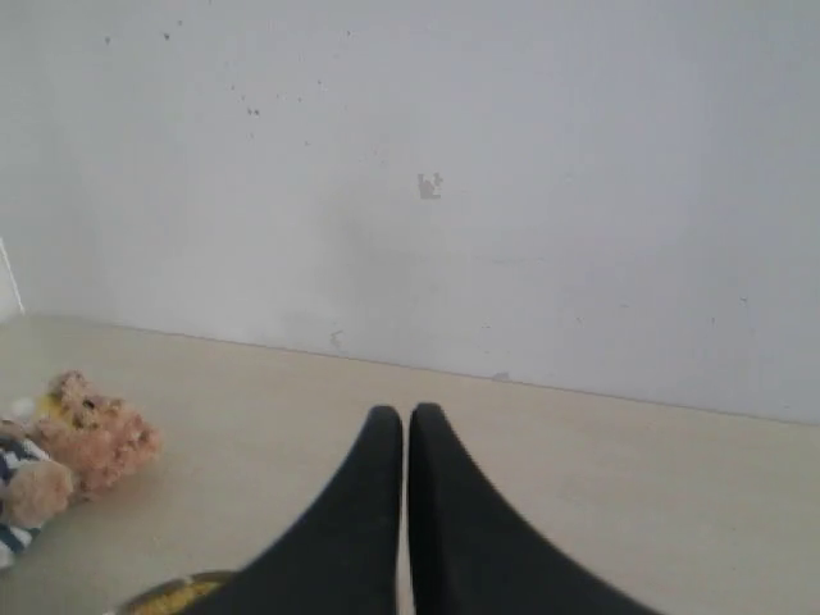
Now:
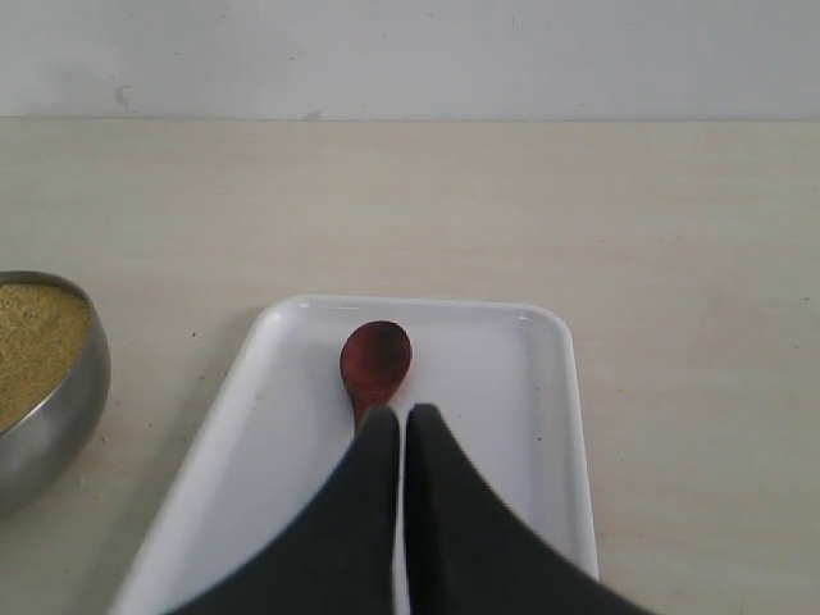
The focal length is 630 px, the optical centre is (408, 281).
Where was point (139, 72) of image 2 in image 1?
[354, 322]
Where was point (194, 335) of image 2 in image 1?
out of view
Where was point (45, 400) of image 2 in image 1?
out of view
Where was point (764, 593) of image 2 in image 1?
out of view
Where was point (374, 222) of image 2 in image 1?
[559, 522]
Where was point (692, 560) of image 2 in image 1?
out of view
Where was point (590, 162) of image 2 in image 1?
[793, 478]
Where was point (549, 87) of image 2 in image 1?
[745, 383]
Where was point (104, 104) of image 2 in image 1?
[320, 343]
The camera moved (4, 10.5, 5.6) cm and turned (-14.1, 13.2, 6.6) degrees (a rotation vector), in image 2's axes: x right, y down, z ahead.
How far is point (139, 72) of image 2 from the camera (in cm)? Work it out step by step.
Match in image 1: (354, 322)
Lens distortion: small
With the camera's turn undone = (354, 322) rotated by (14.1, -13.2, -6.6) degrees = (196, 179)
Shift in y = 179 - 72 = 107 px
Pixels from centre = 179 - 281 = -102 px
Depth = (focal length * move down - pixels from centre * move ahead) / shift = (630 * 10.5 - (-102) * 5.6) / 107 = (6615 - (-571.2)) / 107 = 7186.2 / 107 = 67.2 cm
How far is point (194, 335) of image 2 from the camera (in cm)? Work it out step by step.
Match in image 1: out of view, so can't triangulate
Estimated depth ≈ 42.0 cm
